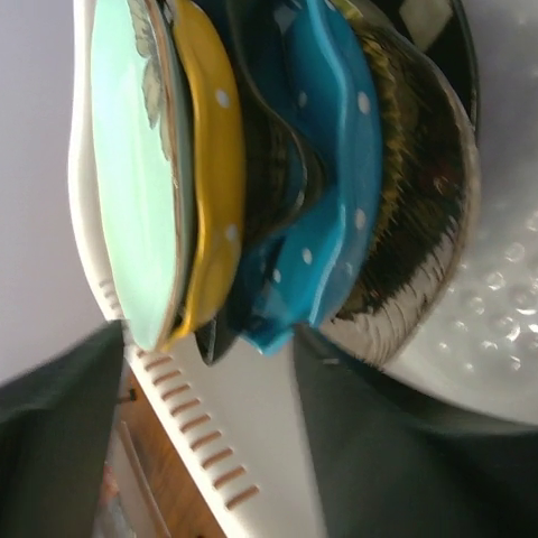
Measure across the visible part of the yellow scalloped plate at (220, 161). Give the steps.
Physical size ~ 11.9 cm
Edges: (206, 322), (209, 22)
Size in the image = sqrt((209 - 206)**2 + (322 - 22)**2) = 300 px
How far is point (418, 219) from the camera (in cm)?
18.6
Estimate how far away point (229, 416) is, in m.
0.246
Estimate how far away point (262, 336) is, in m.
0.244
